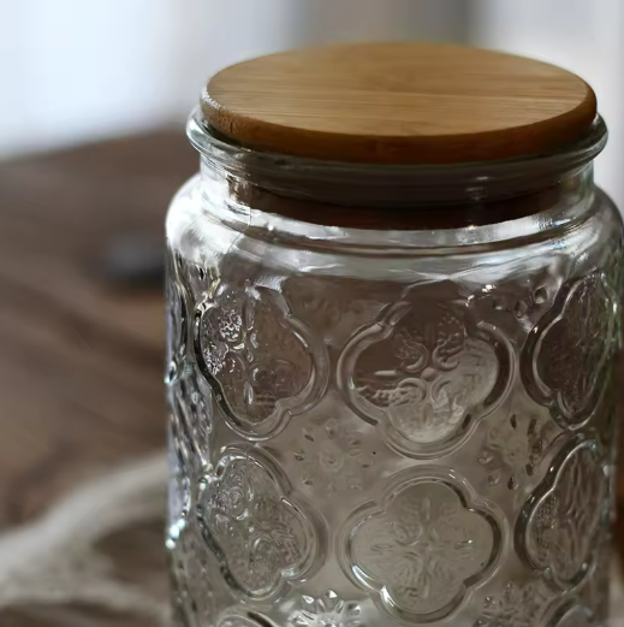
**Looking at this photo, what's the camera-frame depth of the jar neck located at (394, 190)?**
Approximately 38.0 cm

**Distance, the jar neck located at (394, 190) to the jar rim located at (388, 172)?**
Approximately 0.5 cm

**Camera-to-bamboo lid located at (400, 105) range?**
Approximately 39.9 cm

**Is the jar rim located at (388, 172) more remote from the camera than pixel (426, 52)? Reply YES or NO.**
NO

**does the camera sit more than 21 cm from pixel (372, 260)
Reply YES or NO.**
YES

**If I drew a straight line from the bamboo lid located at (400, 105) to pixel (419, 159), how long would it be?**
Approximately 2.7 cm

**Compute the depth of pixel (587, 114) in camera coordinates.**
Approximately 40.0 cm

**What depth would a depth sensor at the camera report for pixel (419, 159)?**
Approximately 37.7 cm

